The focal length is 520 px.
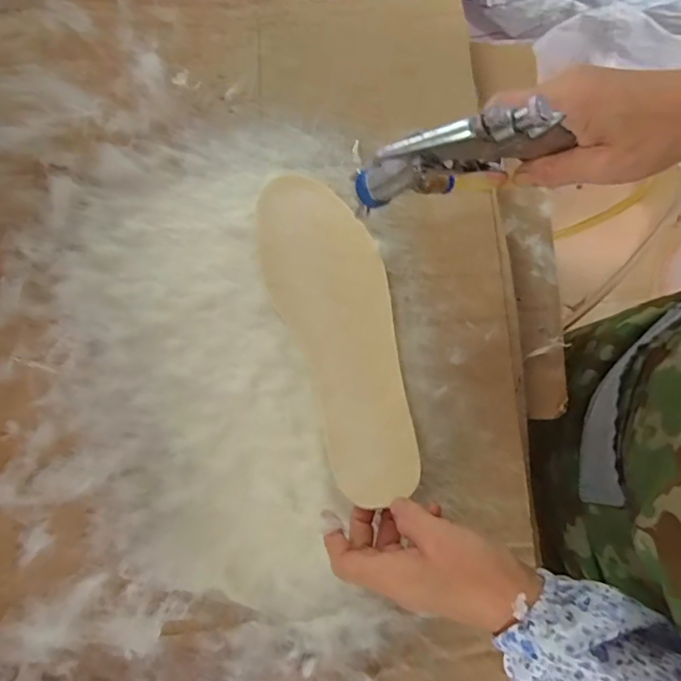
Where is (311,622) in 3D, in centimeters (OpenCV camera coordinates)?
(-2.1, 20.6, 38.1)

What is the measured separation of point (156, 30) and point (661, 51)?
0.976m

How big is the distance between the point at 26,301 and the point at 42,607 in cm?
22.2

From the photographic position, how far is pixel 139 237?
437 millimetres

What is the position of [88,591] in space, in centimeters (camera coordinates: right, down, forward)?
(-17.6, 17.6, 36.6)

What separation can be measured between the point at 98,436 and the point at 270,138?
28.3 centimetres

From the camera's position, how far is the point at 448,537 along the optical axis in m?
0.308

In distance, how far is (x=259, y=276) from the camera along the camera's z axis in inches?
16.66

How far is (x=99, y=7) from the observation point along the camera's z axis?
1.523 feet

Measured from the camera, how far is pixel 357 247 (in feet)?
1.393

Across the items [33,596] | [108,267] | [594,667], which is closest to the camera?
[594,667]

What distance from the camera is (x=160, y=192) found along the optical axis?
447mm

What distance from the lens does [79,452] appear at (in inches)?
15.27

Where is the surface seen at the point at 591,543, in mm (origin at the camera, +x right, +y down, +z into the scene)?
(197, 159, 409)

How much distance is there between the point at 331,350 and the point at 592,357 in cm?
24.9

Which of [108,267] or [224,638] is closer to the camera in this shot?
[224,638]

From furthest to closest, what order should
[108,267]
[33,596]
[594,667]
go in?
[108,267], [33,596], [594,667]

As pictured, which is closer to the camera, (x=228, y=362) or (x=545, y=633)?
(x=545, y=633)

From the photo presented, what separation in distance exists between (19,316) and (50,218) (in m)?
0.084

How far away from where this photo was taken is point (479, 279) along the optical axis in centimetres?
42.9

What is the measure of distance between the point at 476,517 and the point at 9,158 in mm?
474

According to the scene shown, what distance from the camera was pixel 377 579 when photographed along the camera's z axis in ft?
1.061

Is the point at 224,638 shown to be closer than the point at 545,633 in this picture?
No
